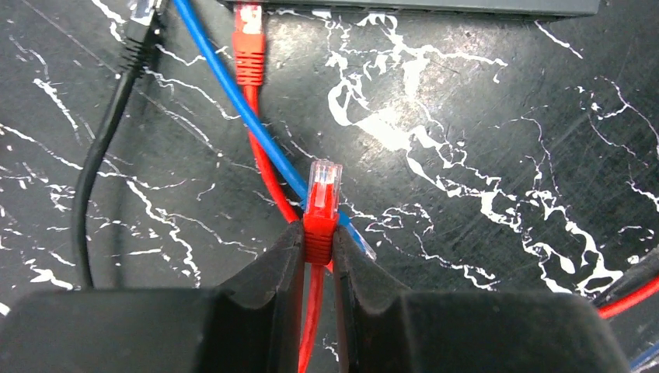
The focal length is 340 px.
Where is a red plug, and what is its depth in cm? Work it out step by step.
Pixel: (321, 217)
Endpoints: (313, 263), (329, 161)
Size in pixels = sqrt((329 - 313)**2 + (263 - 161)**2) = 103 px
True size ~ 4.3 cm
Distance = focal length * true size / size in pixels = 340 * 4.3 / 103 = 14.2 cm
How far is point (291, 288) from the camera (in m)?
0.082
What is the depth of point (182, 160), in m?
0.175
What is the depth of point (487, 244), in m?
0.200
